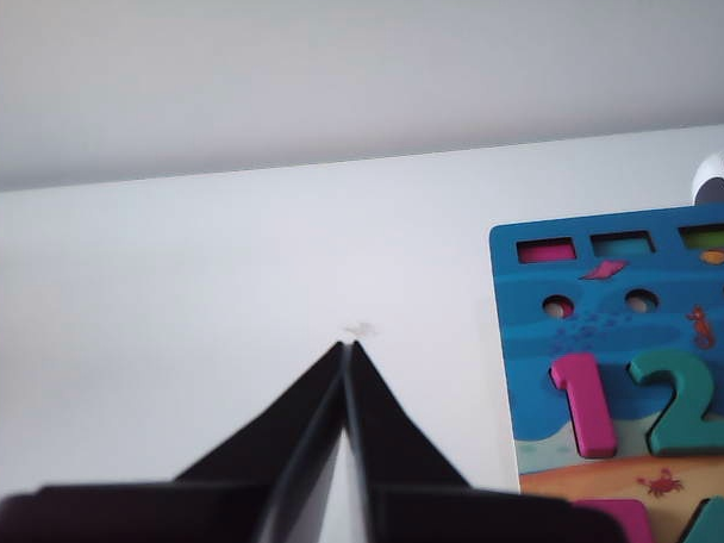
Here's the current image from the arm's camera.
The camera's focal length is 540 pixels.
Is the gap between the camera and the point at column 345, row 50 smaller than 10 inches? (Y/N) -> N.
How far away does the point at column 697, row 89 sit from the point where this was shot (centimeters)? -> 49.1 centimeters from the camera.
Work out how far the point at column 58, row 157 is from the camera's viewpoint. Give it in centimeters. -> 59.4 centimeters or so.
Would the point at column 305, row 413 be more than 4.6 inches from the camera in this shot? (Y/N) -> N.
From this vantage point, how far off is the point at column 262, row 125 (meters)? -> About 0.553 meters.
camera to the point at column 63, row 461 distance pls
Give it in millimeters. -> Maybe 278 millimeters.
